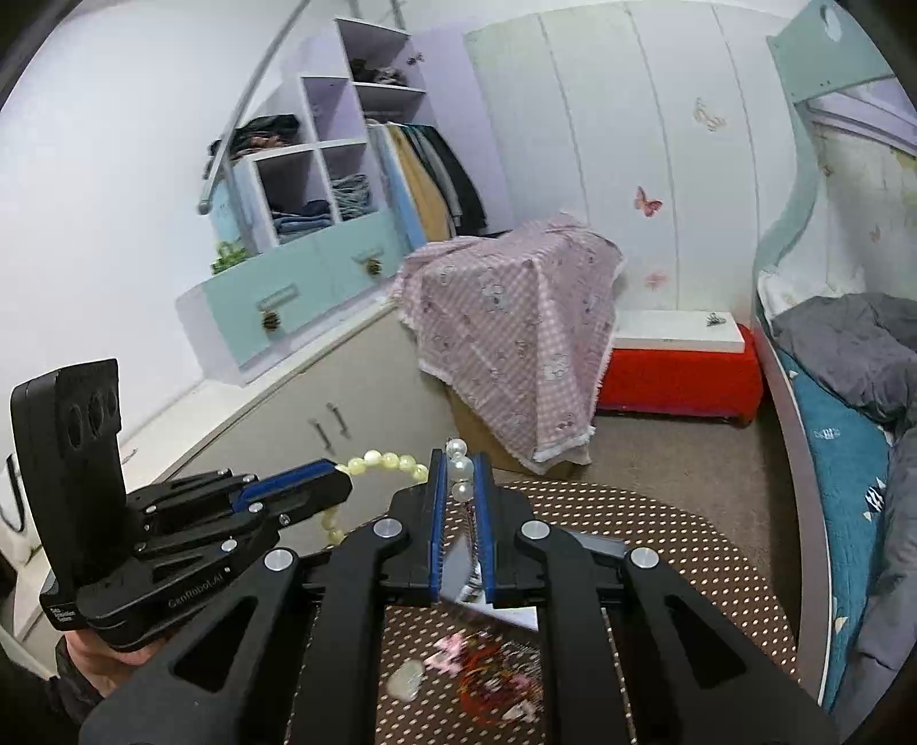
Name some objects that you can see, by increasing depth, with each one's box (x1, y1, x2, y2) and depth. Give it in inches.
pink hair clip: [424, 632, 465, 677], 9.2 in
pink checkered cloth: [391, 214, 624, 473], 38.4 in
red storage bench: [597, 311, 763, 425], 46.8 in

